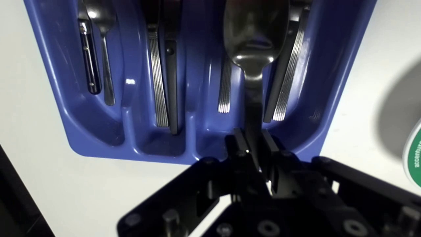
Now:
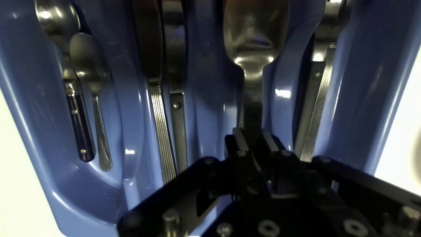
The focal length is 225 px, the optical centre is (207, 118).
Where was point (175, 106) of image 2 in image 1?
[168, 50]
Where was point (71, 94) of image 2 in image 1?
[84, 32]
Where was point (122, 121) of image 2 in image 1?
[124, 61]
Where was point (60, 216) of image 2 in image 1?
[70, 133]
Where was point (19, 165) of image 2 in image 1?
[40, 92]
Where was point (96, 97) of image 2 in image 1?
[103, 38]
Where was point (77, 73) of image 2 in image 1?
[89, 15]
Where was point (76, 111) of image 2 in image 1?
[87, 48]
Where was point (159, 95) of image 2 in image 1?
[156, 41]
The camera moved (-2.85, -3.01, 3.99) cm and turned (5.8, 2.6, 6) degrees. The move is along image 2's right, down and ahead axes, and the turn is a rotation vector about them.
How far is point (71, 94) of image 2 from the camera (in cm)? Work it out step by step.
Same point in image 1: (84, 32)
Lens distortion: small
With the camera's turn undone = (84, 32) rotated by (-5.8, -2.6, -6) degrees = (67, 69)
Parallax in y = 69 − 94 = -25 px
Pixels from centre = 69 − 118 = -49 px
Depth = (focal length × move down − pixels from centre × move ahead) ÷ parallax = (225 × (-3.01) − (-49) × 3.99) ÷ (-25) = (-677.25 − (-195.51)) ÷ (-25) = -481.74 ÷ (-25) = 19.3 cm
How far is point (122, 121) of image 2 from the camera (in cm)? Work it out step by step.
Same point in image 1: (124, 61)
Lens distortion: small
With the camera's turn undone = (124, 61) rotated by (-5.8, -2.6, -6) degrees = (109, 93)
Parallax in y = 93 − 121 = -28 px
Pixels from centre = 93 − 118 = -25 px
Depth = (focal length × move down − pixels from centre × move ahead) ÷ parallax = (225 × (-3.01) − (-25) × 3.99) ÷ (-28) = (-677.25 − (-99.75)) ÷ (-28) = -577.5 ÷ (-28) = 20.6 cm
